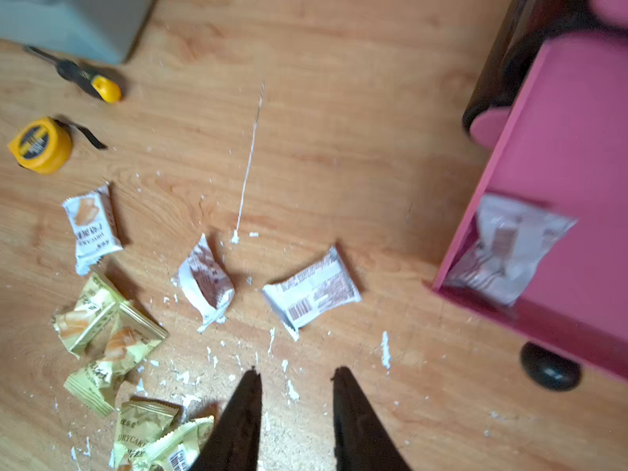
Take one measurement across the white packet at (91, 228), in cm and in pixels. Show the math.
Actual span ~ 4.1 cm
Edge pixels: (74, 233), (114, 224)
Span in the image = sqrt((114 - 74)**2 + (233 - 224)**2) = 41 px
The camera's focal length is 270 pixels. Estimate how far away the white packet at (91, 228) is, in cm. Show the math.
Depth = focal length * actual span / span in the image = 270 * 4.1 / 41 = 27.0 cm
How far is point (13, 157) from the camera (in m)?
0.345
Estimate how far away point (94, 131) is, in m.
0.334
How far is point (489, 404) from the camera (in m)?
0.215
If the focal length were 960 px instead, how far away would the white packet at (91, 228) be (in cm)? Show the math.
Depth = focal length * actual span / span in the image = 960 * 4.1 / 41 = 96.0 cm
